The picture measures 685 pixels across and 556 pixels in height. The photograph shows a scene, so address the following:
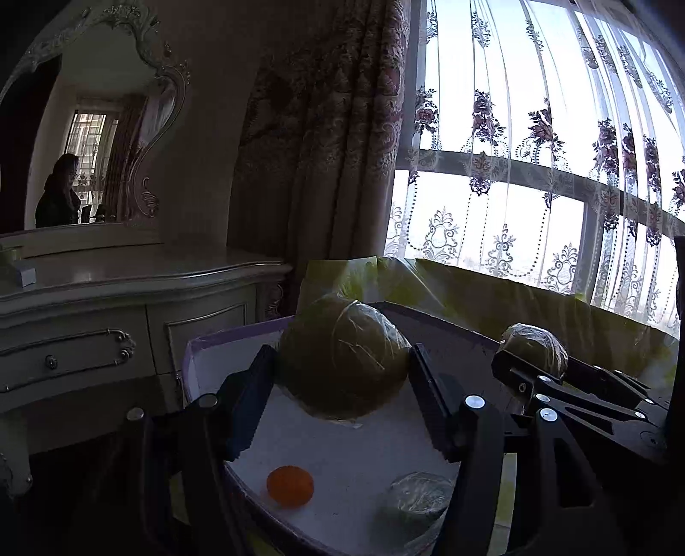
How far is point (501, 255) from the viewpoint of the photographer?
60.5cm

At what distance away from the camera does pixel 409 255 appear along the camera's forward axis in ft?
2.44

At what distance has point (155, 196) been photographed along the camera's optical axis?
655 millimetres

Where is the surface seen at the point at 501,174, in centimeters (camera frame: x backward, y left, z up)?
(-58.7, -43.3, 30.2)

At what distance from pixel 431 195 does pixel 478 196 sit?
0.455 ft

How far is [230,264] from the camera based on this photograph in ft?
1.73

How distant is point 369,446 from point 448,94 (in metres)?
0.90

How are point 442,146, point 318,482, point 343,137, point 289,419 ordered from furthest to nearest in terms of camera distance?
point 442,146 > point 343,137 > point 289,419 > point 318,482

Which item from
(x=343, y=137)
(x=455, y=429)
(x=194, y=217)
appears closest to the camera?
(x=455, y=429)

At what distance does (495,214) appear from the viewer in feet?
2.00

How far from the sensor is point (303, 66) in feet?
2.08

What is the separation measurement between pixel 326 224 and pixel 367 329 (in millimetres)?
554

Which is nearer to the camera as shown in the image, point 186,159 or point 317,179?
point 317,179

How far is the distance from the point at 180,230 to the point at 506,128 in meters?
1.08

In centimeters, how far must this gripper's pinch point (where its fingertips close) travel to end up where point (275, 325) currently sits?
18.3

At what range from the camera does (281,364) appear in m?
0.10

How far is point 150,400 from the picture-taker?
1.337ft

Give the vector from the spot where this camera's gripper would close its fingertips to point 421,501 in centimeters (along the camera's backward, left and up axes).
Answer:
(-2.7, -6.5, -14.7)

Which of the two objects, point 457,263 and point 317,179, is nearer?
point 317,179

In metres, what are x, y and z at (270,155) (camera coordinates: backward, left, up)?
(-0.743, 0.232, 0.408)

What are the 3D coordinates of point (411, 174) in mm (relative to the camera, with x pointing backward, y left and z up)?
(-713, -199, 322)

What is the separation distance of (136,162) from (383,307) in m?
0.83

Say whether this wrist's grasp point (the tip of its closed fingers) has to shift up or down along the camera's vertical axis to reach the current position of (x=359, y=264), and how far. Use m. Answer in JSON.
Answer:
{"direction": "up", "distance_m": 0.067}

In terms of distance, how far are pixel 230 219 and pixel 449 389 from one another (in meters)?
0.99

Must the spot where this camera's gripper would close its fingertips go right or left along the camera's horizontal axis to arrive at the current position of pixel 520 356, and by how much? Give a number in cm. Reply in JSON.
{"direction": "right", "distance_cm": 10.9}

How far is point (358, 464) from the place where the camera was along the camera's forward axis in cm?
23.4

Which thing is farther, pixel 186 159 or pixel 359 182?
pixel 186 159
